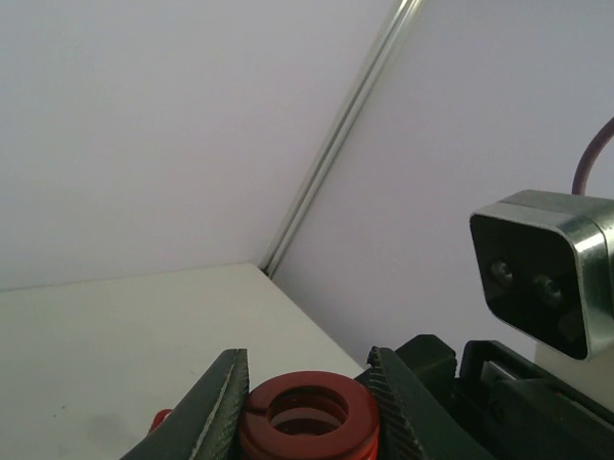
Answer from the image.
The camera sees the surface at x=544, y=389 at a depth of 12.2 cm.
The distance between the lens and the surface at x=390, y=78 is 73.4 cm.
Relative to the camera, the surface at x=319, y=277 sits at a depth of 82.8 cm.
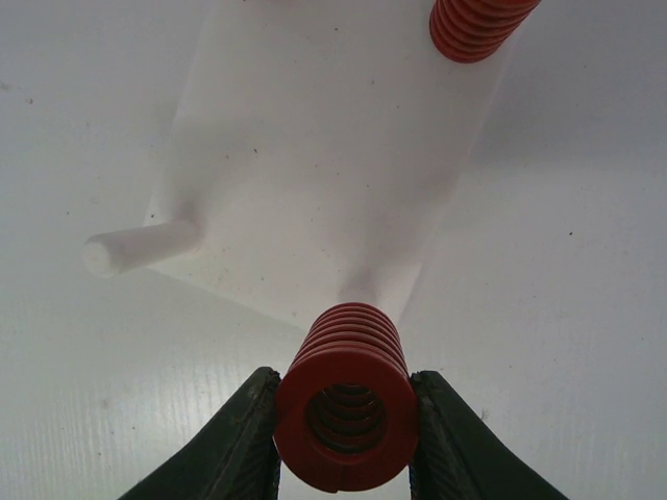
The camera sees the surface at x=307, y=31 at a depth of 17.2 cm.
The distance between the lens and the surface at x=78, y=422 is 20.7 cm.
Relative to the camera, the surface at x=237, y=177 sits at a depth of 18.2 cm.
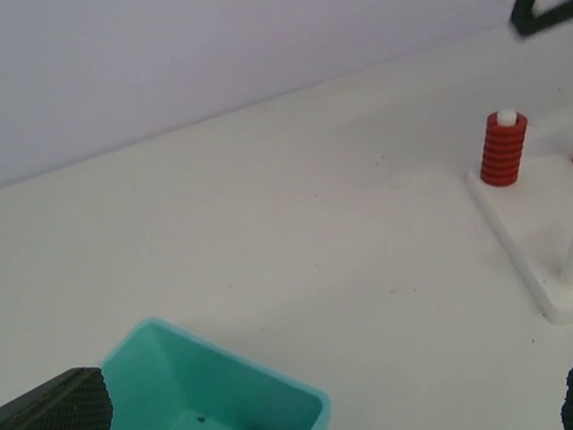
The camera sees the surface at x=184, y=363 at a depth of 24.7 cm.
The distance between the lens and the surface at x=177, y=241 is 40.0 cm.
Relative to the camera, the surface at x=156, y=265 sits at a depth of 38.1 cm.
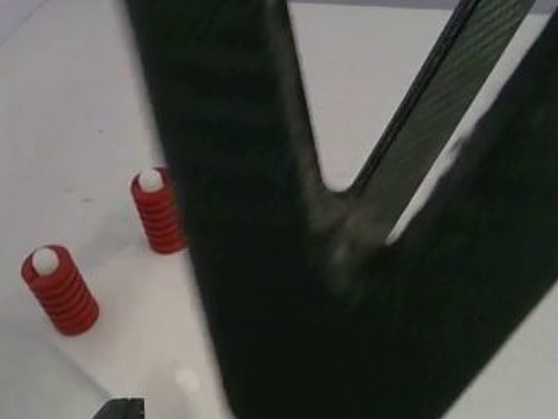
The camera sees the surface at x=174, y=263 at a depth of 41.6 cm.
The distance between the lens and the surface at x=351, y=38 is 58.6 cm.
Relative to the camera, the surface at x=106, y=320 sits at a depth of 38.8 cm.
